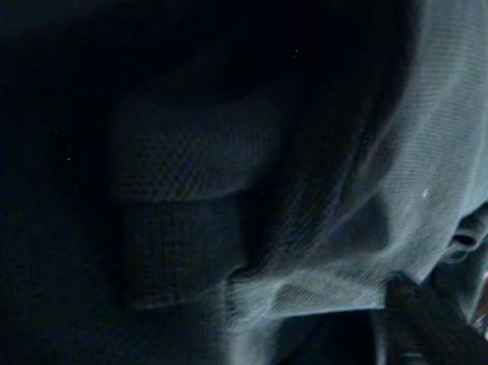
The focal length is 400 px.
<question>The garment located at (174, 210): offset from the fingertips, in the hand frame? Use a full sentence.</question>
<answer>The gripper-frame move from the fingertips to the garment located at (174, 210) is 1.8 centimetres left, 3.1 centimetres up and 1.1 centimetres back.</answer>
